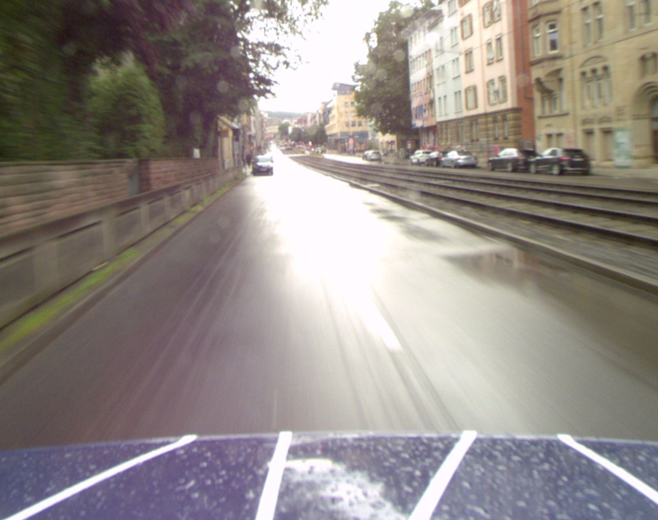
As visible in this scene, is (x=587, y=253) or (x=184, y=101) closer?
(x=587, y=253)

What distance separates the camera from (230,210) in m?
16.2

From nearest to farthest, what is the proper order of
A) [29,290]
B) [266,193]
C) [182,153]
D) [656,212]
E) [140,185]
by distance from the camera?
[29,290] < [656,212] < [140,185] < [266,193] < [182,153]

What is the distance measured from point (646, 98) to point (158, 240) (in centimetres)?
2695

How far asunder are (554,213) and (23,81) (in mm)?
11861

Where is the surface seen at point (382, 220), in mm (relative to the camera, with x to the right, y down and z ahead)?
(1272, -1033, 13776)

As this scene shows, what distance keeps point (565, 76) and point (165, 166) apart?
2630cm

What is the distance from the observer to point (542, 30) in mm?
33947

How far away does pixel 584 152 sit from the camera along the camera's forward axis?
28332mm

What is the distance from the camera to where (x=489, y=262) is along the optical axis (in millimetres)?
8416

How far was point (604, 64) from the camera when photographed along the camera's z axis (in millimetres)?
30009

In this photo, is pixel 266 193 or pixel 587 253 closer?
pixel 587 253

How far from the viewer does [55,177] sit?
10.3 meters

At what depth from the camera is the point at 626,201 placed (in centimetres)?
1560

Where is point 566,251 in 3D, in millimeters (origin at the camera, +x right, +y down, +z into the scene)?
(3658, -184, 8903)

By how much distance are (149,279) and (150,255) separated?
1.34 metres

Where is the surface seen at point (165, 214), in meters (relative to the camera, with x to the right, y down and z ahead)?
(-3.51, -0.98, 11.36)

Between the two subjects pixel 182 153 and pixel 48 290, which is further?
pixel 182 153

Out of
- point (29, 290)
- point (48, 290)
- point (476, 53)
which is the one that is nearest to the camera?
point (29, 290)

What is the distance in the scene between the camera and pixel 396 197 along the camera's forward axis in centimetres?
1873

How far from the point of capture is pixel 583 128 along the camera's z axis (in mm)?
32906

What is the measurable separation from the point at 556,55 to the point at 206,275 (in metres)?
33.3

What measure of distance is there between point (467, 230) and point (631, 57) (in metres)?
23.1
